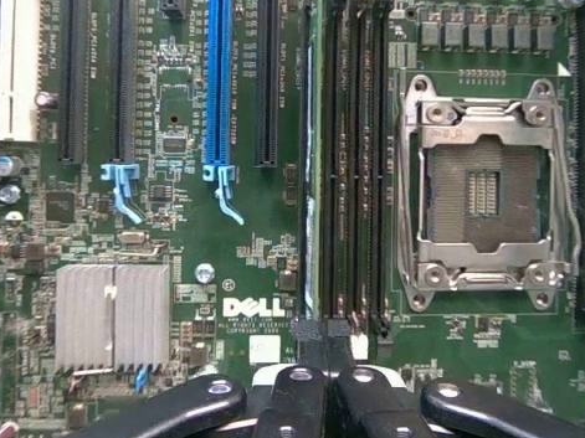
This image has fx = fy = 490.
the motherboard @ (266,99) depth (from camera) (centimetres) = 21.2
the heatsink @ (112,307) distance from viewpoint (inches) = 8.0
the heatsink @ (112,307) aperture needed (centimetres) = 4.5
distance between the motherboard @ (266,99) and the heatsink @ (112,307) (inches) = 4.3
